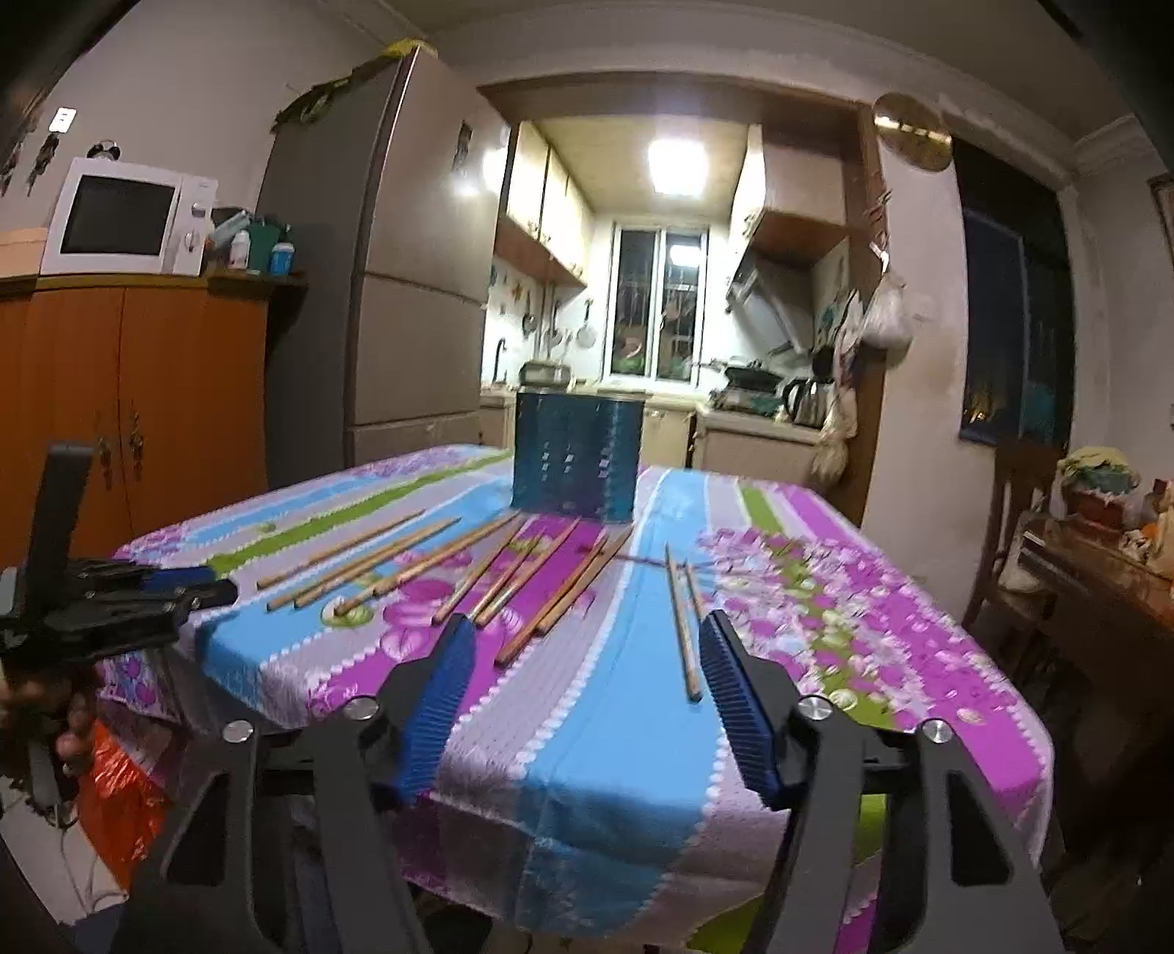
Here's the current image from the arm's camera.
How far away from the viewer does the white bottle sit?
0.649 metres
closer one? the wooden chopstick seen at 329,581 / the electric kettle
The wooden chopstick
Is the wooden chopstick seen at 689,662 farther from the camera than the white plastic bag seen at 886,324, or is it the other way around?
The white plastic bag
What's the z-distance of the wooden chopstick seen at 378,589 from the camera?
0.295 metres
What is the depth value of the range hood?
2.002 metres
